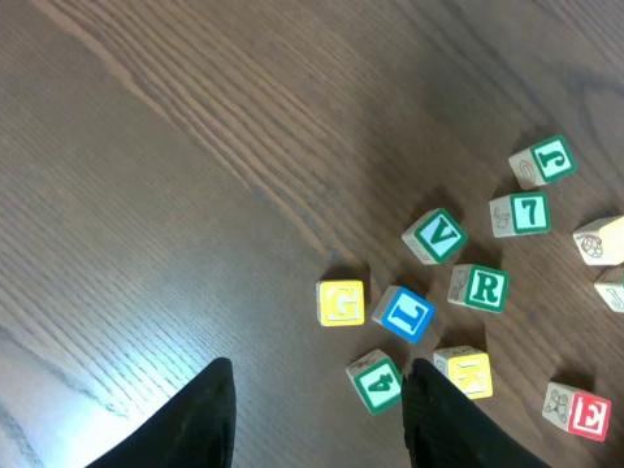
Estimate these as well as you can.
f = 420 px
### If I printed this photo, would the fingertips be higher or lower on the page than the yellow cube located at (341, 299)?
lower

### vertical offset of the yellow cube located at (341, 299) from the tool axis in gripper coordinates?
down by 96 millimeters

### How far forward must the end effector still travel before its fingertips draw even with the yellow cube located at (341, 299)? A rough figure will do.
about 171 millimeters

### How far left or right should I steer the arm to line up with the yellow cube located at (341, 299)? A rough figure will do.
right by 17 millimeters

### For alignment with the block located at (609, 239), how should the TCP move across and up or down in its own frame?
right by 220 millimeters and down by 70 millimeters

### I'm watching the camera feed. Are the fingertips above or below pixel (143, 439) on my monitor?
above

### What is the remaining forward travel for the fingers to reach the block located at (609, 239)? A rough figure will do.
about 210 millimeters

